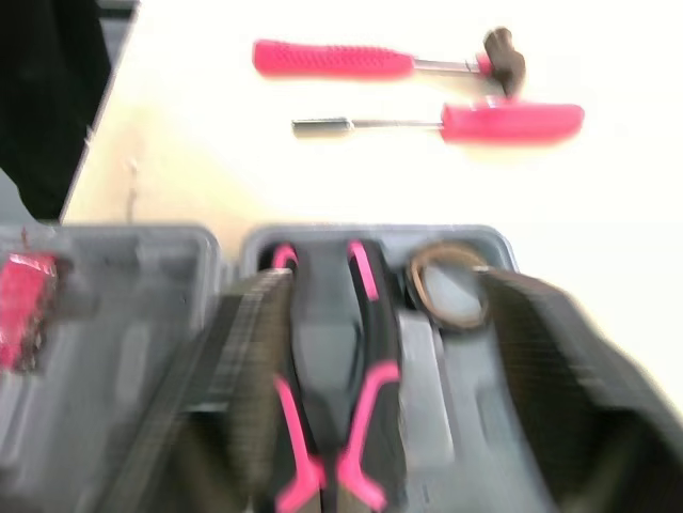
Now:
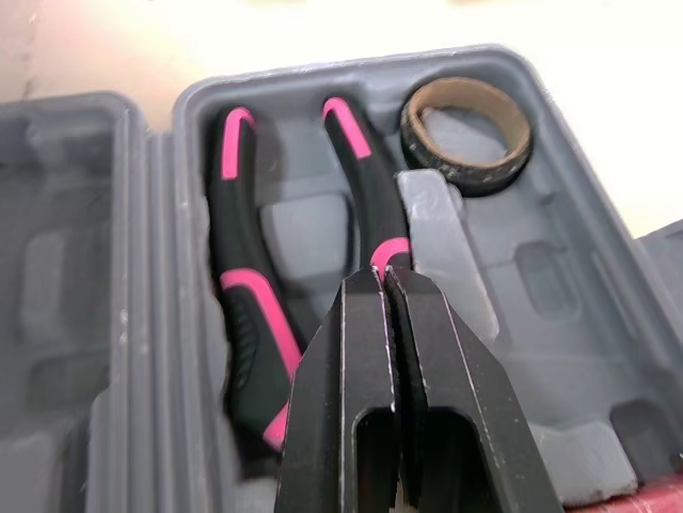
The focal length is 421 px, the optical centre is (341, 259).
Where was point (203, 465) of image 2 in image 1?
out of view
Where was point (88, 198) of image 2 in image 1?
[170, 302]
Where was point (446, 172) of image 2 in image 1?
[433, 319]
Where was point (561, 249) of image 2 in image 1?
[511, 395]
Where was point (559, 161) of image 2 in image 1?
hidden
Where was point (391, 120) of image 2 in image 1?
[399, 269]
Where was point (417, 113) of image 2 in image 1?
[419, 271]
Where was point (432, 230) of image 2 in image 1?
[416, 366]
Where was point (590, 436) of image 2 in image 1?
out of view
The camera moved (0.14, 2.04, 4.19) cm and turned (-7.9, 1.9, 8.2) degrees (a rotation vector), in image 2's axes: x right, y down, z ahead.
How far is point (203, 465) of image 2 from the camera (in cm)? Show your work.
Same point in image 1: out of view, so can't triangulate
Estimated depth ≈ 8.0 cm
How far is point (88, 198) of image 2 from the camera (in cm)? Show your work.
Same point in image 1: (170, 302)
Lens distortion: small
Corrected for the turn = (170, 302) rotated by (7.9, -1.9, -8.2) degrees = (159, 269)
Parallax in x = 159 - 88 = 71 px
Pixels from centre = 159 - 341 = -182 px
Depth = (focal length · move right - pixels from centre · move ahead) / parallax = (421 · 0.14 - (-182) · 4.19) / 71 = (58.94 - (-762.58)) / 71 = 821.52 / 71 = 11.6 cm
